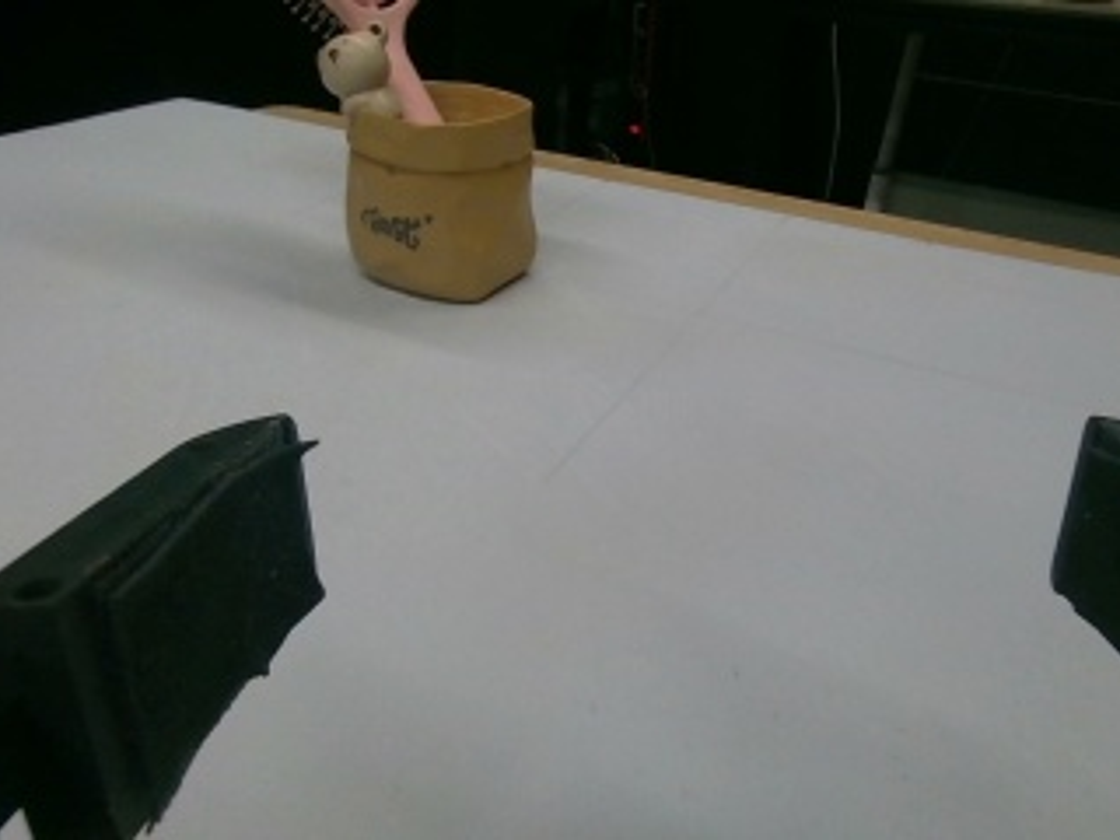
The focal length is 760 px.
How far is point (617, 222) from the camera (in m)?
0.427
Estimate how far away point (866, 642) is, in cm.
18.7
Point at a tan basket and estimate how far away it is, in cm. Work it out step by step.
Position in the image: (442, 225)
Edge pixels: (348, 190), (530, 190)
Size in the image = 530 − 348 = 182 px
Real size ≈ 7.7 cm
Depth = focal length × real size ÷ size in the image = 760 × 7.7 ÷ 182 = 32.2 cm
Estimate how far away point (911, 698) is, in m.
0.174
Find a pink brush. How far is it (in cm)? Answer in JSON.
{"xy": [404, 82], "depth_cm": 31.5}
